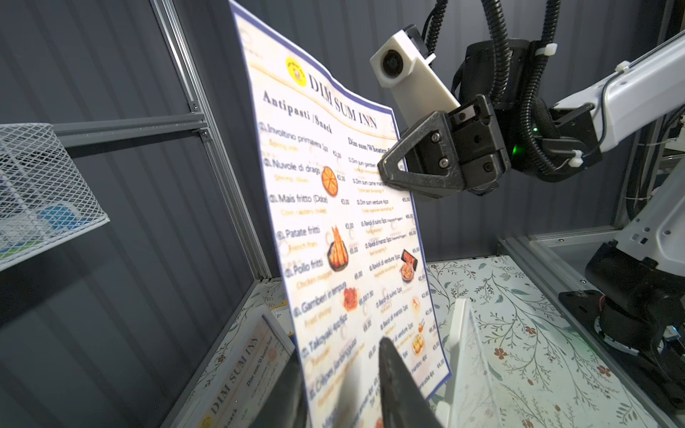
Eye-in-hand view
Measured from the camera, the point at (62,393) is 0.314 meters away.
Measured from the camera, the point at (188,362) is 0.505 meters away.
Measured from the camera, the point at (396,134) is 0.195 meters away.
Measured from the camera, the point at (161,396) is 0.438 meters away.
